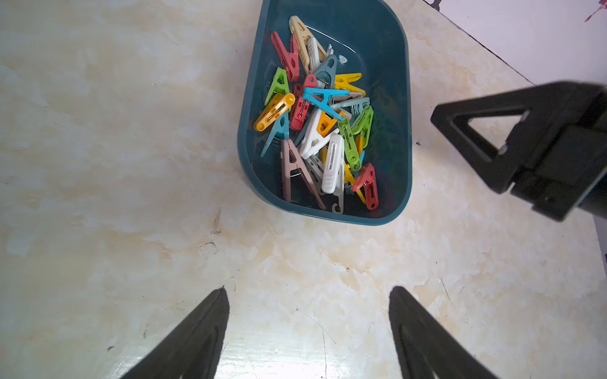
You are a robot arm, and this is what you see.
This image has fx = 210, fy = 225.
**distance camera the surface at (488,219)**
It's roughly 34.5 centimeters from the lens.

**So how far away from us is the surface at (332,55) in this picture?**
The surface at (332,55) sits about 23.9 centimeters away.

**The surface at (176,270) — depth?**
Its depth is about 17.2 centimeters.

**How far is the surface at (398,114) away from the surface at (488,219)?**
26.0 centimeters

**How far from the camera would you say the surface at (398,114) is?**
The surface at (398,114) sits about 23.1 centimeters away.

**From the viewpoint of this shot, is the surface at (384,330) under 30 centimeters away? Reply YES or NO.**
YES

